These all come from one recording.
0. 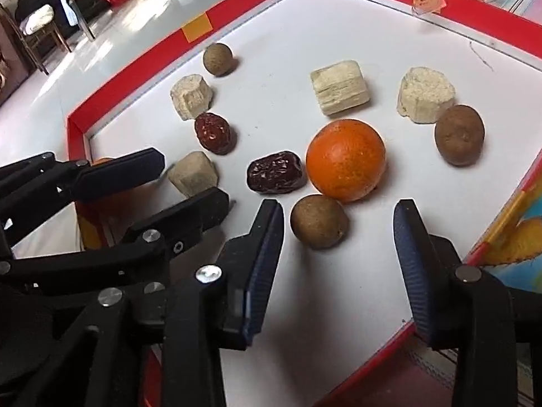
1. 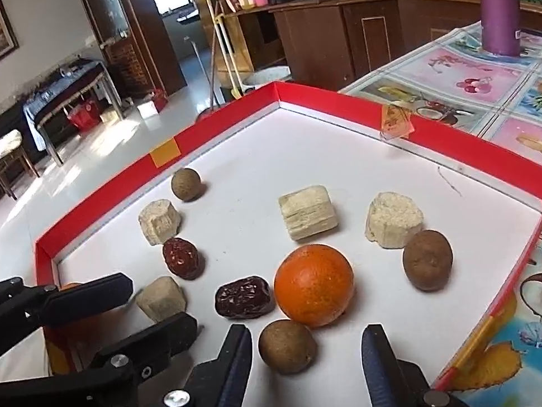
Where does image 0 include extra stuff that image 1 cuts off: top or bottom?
bottom

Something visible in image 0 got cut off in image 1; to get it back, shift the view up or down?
down

